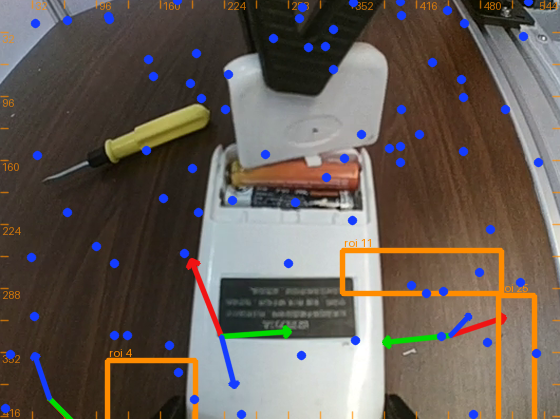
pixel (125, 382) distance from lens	6.3 inches
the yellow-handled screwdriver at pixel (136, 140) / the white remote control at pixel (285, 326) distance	8.0 inches
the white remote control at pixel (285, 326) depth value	3.5 inches
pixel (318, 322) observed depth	3.5 inches
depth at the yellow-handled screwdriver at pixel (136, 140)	9.6 inches
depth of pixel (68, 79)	14.8 inches
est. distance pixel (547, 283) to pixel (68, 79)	20.1 inches
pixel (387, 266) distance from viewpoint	6.7 inches
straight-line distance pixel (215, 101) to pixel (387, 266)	7.3 inches
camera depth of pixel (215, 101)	10.8 inches
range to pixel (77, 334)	7.1 inches
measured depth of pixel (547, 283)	5.8 inches
